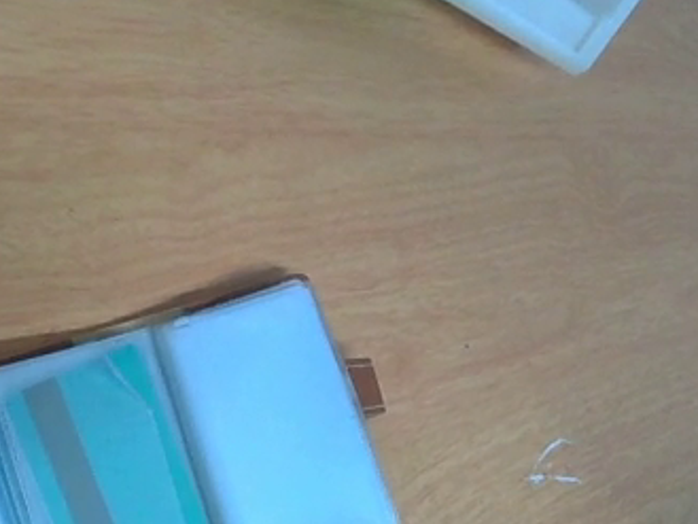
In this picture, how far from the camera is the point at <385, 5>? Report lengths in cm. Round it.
That's 41 centimetres.
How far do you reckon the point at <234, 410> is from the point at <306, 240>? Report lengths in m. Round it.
Approximately 0.09 metres.
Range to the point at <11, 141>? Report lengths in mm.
It's about 250 millimetres away.
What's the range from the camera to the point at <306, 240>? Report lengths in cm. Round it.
Around 33 centimetres.
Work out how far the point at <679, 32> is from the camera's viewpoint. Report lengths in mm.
Roughly 672 millimetres.
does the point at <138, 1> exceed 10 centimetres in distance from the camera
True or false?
True.
